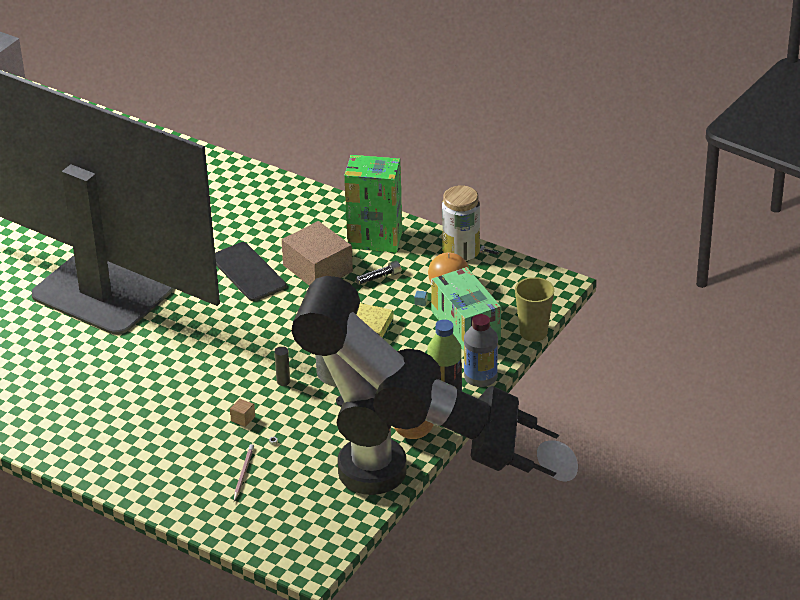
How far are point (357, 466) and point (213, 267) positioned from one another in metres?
0.455

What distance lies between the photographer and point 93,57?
622.6cm

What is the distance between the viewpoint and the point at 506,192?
566.9 cm

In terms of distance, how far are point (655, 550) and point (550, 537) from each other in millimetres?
229

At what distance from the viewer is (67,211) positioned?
150.52 inches

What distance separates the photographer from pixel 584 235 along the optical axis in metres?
5.517

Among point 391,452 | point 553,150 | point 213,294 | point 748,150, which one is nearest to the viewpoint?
point 391,452

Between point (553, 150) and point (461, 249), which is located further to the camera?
point (553, 150)

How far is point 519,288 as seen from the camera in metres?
3.750

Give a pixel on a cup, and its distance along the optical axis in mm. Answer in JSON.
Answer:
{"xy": [534, 307], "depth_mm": 3714}

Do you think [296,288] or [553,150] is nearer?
[296,288]

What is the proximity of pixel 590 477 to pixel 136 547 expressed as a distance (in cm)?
102.3

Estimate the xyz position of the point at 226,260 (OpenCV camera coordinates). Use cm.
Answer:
(-32.0, -7.3, 396.0)

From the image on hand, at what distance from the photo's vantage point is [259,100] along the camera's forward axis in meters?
6.033

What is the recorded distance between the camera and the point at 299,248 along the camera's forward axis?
3.895 metres

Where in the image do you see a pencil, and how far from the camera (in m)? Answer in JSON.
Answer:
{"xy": [243, 471], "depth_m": 3.523}

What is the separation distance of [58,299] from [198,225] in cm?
38.7

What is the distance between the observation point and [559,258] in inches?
214.38

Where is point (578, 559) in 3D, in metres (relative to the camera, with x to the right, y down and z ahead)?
(0.385, 0.560, 4.628)
